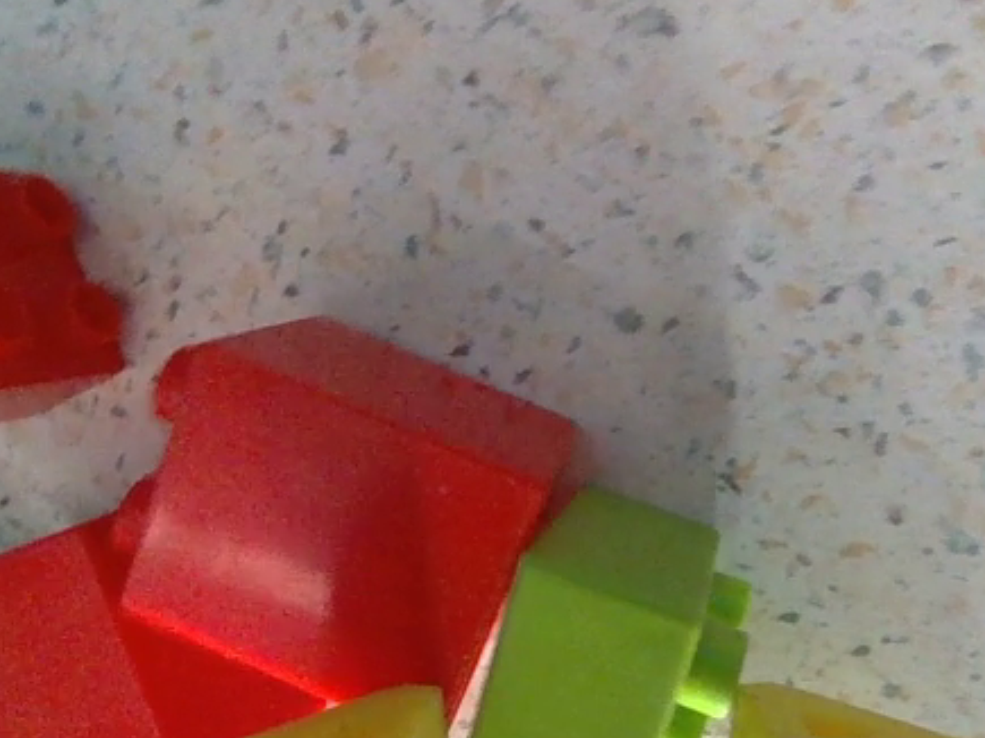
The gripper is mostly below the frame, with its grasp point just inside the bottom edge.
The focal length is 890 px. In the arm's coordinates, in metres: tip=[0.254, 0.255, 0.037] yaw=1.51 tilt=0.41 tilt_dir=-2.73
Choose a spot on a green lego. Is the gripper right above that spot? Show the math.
Green lego: pixel (607, 687)
Spot straight below the gripper: (587, 729)
Error right in the image ≈ 0.003 m
Error up in the image ≈ 0.006 m
Image right, in the arm's axes = (cos(yaw), sin(yaw)) = (cos(1.51), sin(1.51)) = (0.061, 0.998)
Image up, in the arm's axes = (-sin(yaw), cos(yaw)) = (-0.998, 0.061)
Move = error right × image right + error up × image up = 0.003 × (0.061, 0.998) + 0.006 × (-0.998, 0.061) = (-0.006, 0.003) m
Goal = tip + move = (0.254, 0.255) + (-0.006, 0.003) = (0.248, 0.258) m
Distance to move = √((-0.006)² + 0.003²) = 0.007 m
Lined up (within 0.02 m)? 0.007 < 0.02, so yes
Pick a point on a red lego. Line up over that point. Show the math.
Red lego: pixel (333, 517)
Spot straight below the gripper: (587, 729)
Error right in the image ≈ -0.025 m
Error up in the image ≈ 0.022 m
Image right, in the arm's axes = (cos(yaw), sin(yaw)) = (cos(1.51), sin(1.51)) = (0.061, 0.998)
Image up, in the arm's axes = (-sin(yaw), cos(yaw)) = (-0.998, 0.061)
Move = error right × image right + error up × image up = -0.025 × (0.061, 0.998) + 0.022 × (-0.998, 0.061) = (-0.023, -0.024) m
Goal = tip + move = (0.254, 0.255) + (-0.023, -0.024) = (0.231, 0.231) m
Distance to move = √((-0.023)² + (-0.024)²) = 0.033 m
Lined up already (within 0.02 m)? 0.033 ≥ 0.02, so no
